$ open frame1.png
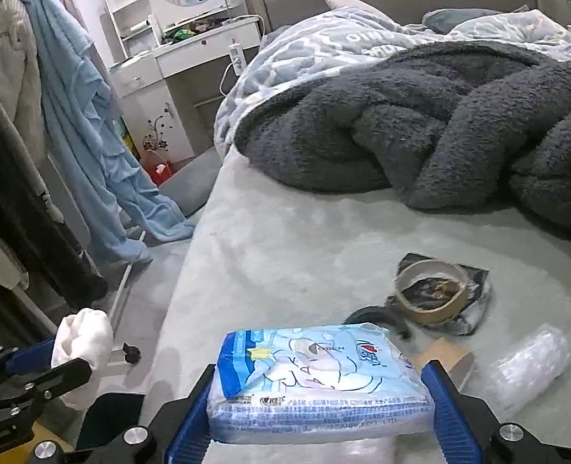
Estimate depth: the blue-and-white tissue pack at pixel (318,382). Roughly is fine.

Around 4 in.

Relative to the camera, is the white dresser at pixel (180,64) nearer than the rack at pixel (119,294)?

no

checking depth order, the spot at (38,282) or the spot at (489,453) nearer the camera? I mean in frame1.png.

The closer one is the spot at (489,453).

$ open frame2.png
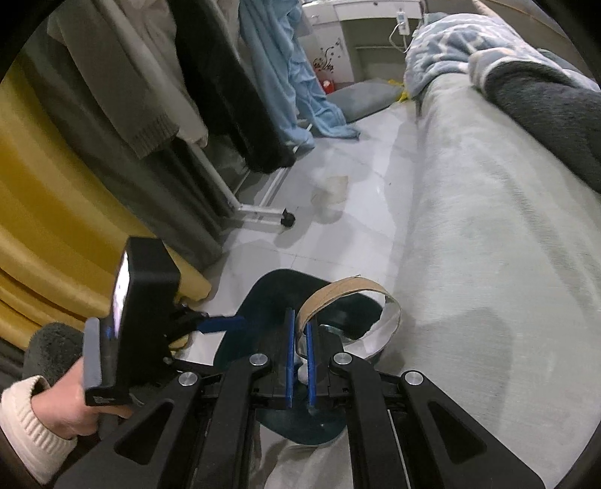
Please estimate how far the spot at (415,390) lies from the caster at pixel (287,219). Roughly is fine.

Roughly 28 in.

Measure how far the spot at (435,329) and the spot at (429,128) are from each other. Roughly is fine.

roughly 15 in

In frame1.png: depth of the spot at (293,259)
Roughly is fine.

13 in.

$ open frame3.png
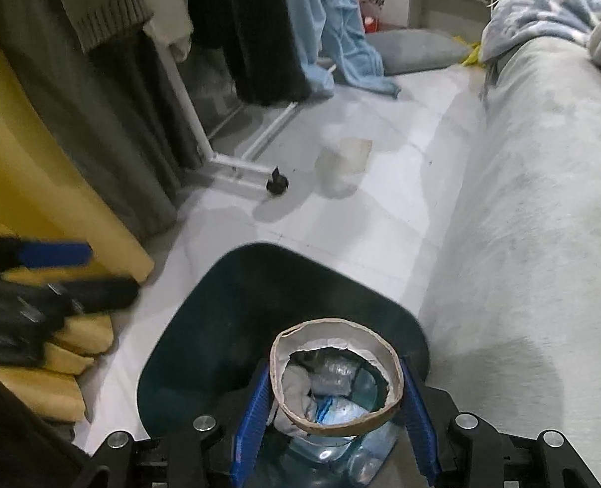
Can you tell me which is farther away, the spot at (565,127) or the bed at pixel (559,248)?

Looks like the spot at (565,127).

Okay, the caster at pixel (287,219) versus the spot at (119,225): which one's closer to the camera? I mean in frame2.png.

I'd say the spot at (119,225).

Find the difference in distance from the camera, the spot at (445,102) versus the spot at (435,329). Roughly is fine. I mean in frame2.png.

Something like 5 in.

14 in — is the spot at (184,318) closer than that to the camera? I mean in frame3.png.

yes

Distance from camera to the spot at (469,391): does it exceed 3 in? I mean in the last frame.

yes

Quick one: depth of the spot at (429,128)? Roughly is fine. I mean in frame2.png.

13 in or so.

